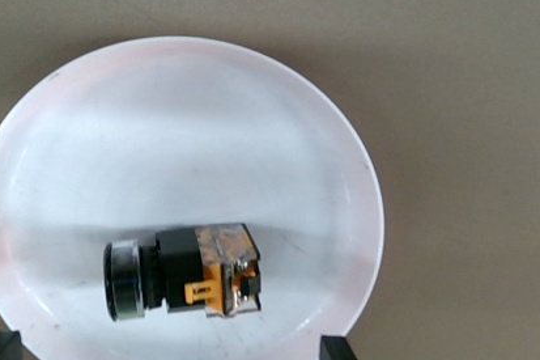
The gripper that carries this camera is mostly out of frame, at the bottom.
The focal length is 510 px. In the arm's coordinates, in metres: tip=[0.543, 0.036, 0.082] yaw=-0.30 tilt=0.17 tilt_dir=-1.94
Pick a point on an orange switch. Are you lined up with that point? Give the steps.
Orange switch: at (179, 276)
Spot straight below the gripper: (182, 271)
Gap right in the picture: about -0.001 m
Gap up in the picture: about -0.003 m
Picture right, in the arm's axes = (cos(yaw), sin(yaw)) = (cos(-0.30), sin(-0.30)) = (0.955, -0.296)
Picture up, in the arm's axes = (-sin(yaw), cos(yaw)) = (0.296, 0.955)
Move = gap right * picture right + gap up * picture up = -0.001 * (0.955, -0.296) + (-0.003) * (0.296, 0.955) = (-0.002, -0.003) m
Goal = tip + move = (0.543, 0.036) + (-0.002, -0.003) = (0.541, 0.033) m
Distance to move = sqrt((-0.002)^2 + (-0.003)^2) = 0.004 m
Lined up (within 0.02 m)? 0.004 < 0.02, so yes
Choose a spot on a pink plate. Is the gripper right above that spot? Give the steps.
Pink plate: at (179, 109)
Spot straight below the gripper: (182, 271)
Gap right in the picture: about -0.001 m
Gap up in the picture: about 0.062 m
Picture right, in the arm's axes = (cos(yaw), sin(yaw)) = (cos(-0.30), sin(-0.30)) = (0.955, -0.296)
Picture up, in the arm's axes = (-sin(yaw), cos(yaw)) = (0.296, 0.955)
Move = gap right * picture right + gap up * picture up = -0.001 * (0.955, -0.296) + 0.062 * (0.296, 0.955) = (0.017, 0.060) m
Goal = tip + move = (0.543, 0.036) + (0.017, 0.060) = (0.560, 0.096) m
Distance to move = sqrt(0.017^2 + 0.060^2) = 0.062 m
Lined up (within 0.02 m)? 0.062 >= 0.02, so no
